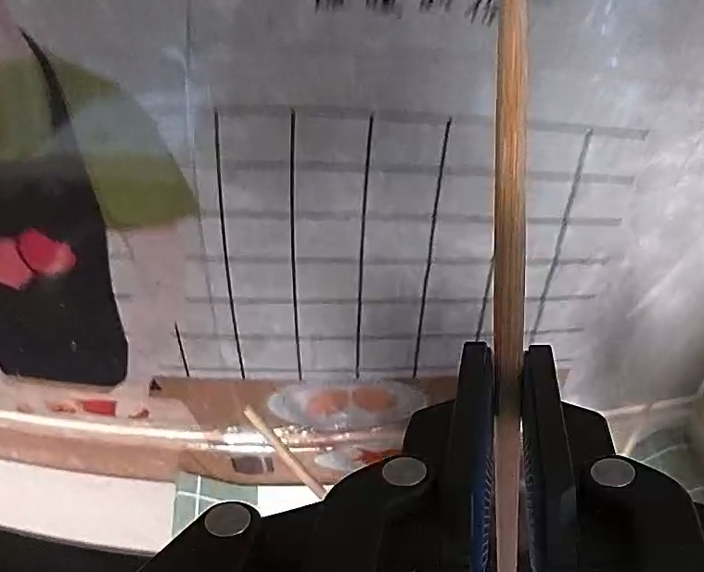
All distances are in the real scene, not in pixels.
straight-line distance pixel column 595, row 390 to pixel column 156, row 489 ... 37.3 centimetres.
pixel column 421, row 368 → pixel column 606, row 247 length ... 15.1 centimetres.
pixel column 380, row 157 camera range ... 29.6 centimetres.
depth to pixel column 595, row 390 ... 42.8 centimetres.
pixel column 371, row 18 ↔ pixel column 383, row 288 distance ... 16.2 centimetres.
pixel column 606, row 247 z-depth ... 33.8 centimetres.
distance camera to pixel column 421, row 368 ... 39.5 centimetres.
closer one (pixel column 156, row 489, pixel column 371, row 18) ... Pixel column 371, row 18.
